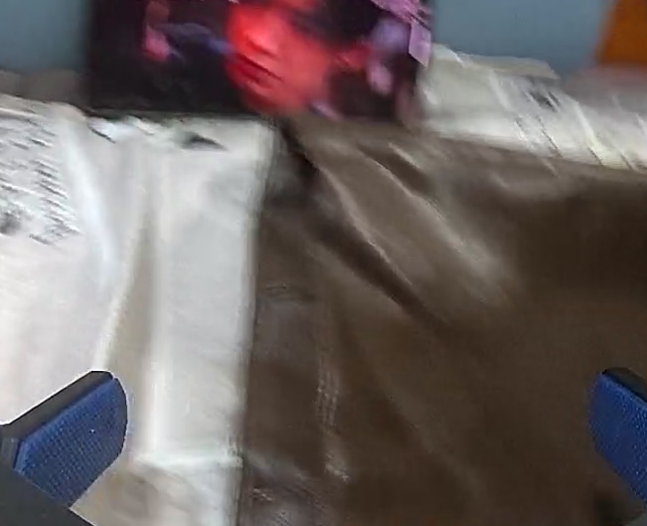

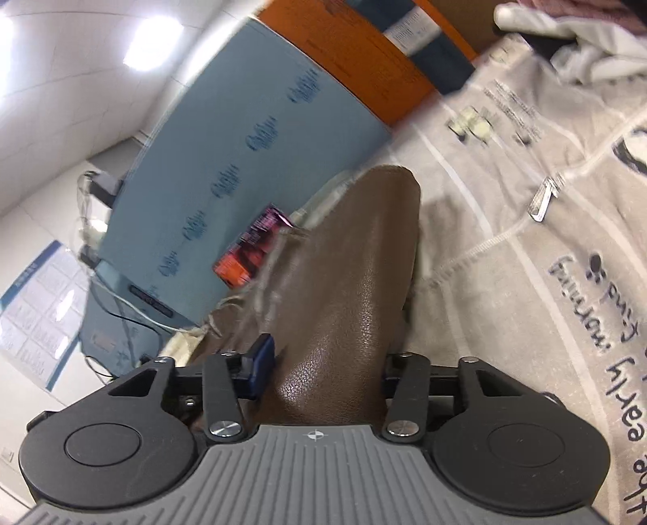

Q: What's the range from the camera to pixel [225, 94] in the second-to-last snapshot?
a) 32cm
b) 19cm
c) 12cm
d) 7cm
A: a) 32cm
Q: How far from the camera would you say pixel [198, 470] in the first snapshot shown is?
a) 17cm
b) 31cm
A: a) 17cm
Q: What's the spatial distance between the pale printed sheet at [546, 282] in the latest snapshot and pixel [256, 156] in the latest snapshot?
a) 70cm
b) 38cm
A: b) 38cm
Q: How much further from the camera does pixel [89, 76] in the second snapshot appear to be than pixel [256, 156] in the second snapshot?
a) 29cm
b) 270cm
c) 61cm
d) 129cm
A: d) 129cm
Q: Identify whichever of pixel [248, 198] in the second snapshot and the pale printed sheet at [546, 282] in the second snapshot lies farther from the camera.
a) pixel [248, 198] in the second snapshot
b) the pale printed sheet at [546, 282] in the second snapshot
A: a) pixel [248, 198] in the second snapshot
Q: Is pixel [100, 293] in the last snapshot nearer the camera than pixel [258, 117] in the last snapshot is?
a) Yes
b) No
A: b) No
